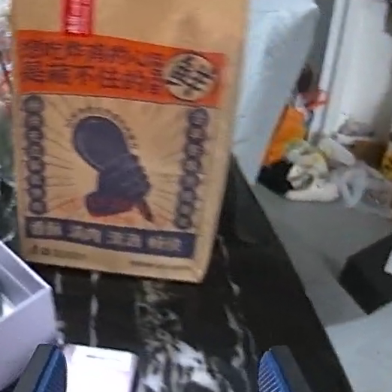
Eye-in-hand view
Along the viewing direction, how far away is the brown paper bag at 125,126?
=> About 0.314 m.
Range to the spot at pixel 177,53?
=> About 0.282 m.
The spot at pixel 359,64 is how far from the camera?
=> About 1.953 m.
The spot at pixel 91,195 is it farther from camera than the spot at pixel 377,193?
=> No.
How far from the camera would you say the spot at pixel 295,310 is?
=> About 0.369 m.
Would you say the spot at pixel 199,103 lies more than 0.2 m from where the camera is?
=> Yes.
